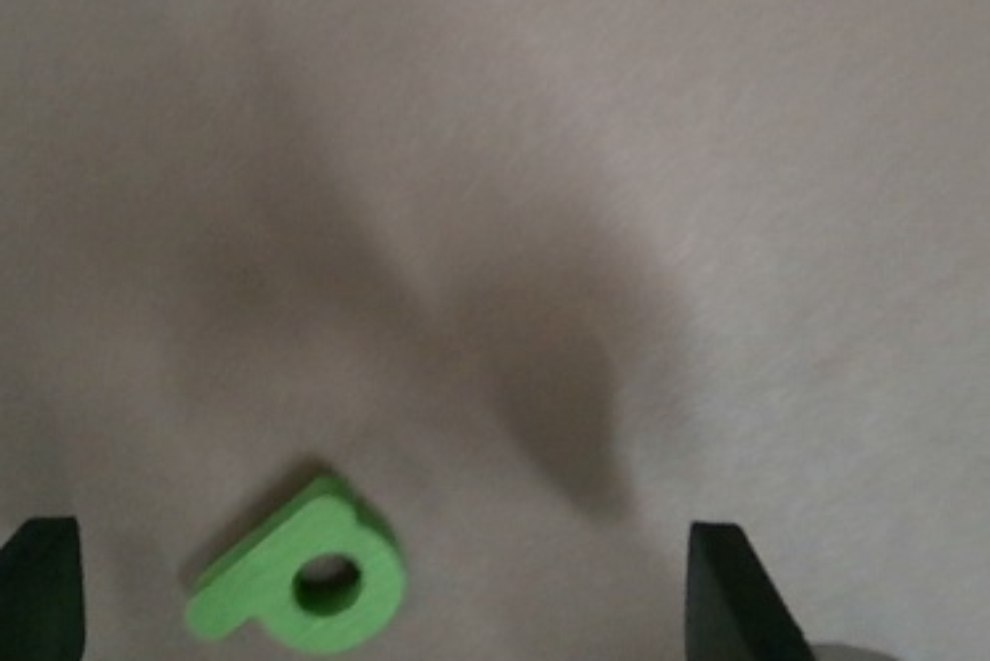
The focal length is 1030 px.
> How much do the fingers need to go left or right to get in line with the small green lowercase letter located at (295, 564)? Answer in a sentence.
The horizontal offset in the image from the tool tip to the small green lowercase letter located at (295, 564) is 0.013 meters to the left.
